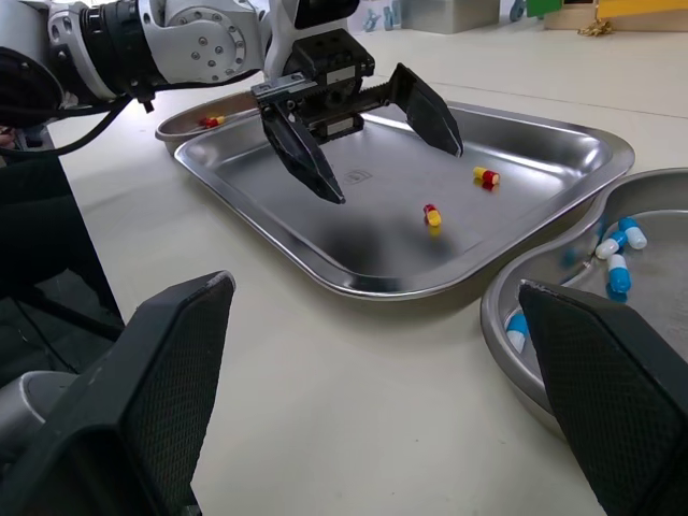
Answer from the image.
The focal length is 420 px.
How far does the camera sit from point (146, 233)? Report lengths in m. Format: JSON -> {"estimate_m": 0.302}
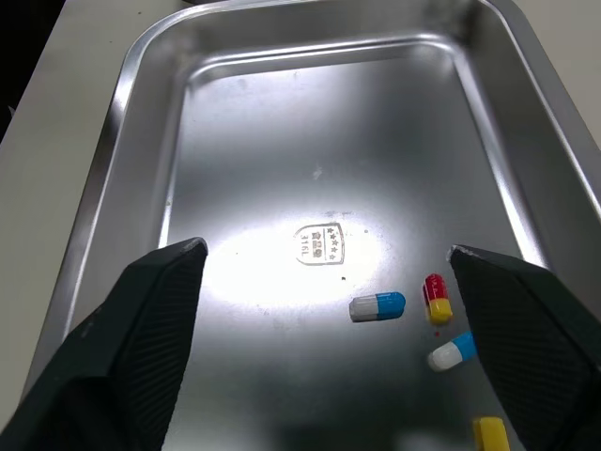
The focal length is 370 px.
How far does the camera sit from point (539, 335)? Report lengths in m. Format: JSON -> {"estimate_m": 0.066}
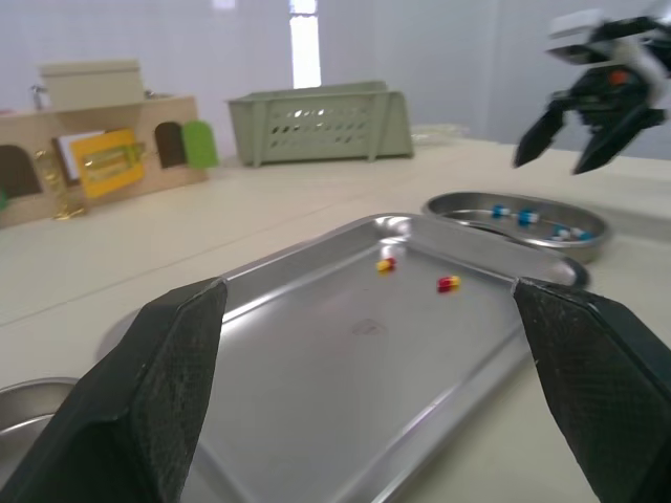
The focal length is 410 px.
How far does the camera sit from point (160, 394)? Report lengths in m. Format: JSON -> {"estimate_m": 0.063}
